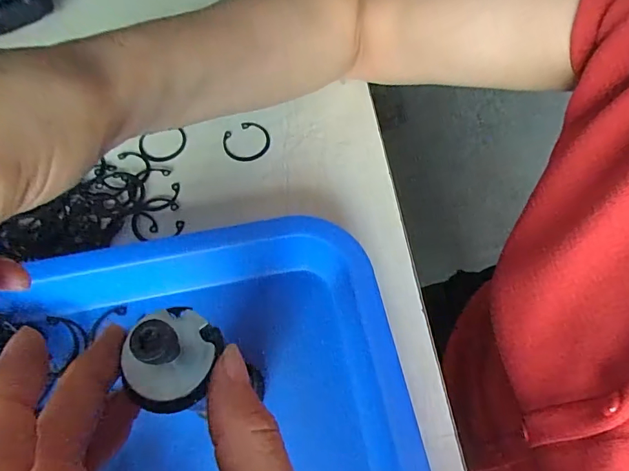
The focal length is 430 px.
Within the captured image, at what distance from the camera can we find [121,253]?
0.865 feet

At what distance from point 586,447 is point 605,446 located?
0.012m

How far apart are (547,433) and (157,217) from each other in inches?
10.72

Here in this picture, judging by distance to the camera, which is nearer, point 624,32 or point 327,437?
point 624,32

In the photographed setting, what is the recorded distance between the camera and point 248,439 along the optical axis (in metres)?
0.127

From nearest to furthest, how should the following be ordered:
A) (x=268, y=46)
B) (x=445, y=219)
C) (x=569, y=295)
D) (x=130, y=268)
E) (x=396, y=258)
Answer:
(x=569, y=295) < (x=268, y=46) < (x=130, y=268) < (x=396, y=258) < (x=445, y=219)

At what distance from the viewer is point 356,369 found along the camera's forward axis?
25.7 centimetres

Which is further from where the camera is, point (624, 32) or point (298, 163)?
point (298, 163)

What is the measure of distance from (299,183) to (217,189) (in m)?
0.060

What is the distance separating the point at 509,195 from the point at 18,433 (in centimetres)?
122.3

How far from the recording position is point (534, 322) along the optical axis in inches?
9.22

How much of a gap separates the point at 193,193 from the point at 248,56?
12.0 centimetres

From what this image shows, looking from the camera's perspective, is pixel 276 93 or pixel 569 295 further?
pixel 276 93

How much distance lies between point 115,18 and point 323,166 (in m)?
0.330

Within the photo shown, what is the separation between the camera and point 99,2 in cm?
46.3

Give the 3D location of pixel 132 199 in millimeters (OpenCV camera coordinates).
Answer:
(-131, -26, 313)

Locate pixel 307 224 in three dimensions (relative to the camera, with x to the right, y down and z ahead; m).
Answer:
(-0.005, -0.007, 0.271)

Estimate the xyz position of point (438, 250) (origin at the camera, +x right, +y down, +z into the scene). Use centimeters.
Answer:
(32.2, 3.9, 112.4)

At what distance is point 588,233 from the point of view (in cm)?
19.8

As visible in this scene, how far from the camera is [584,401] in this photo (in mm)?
202

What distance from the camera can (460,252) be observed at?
1.112 m

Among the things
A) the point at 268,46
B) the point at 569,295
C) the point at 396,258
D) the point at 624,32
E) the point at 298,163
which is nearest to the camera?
the point at 624,32

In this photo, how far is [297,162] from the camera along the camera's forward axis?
33.1cm
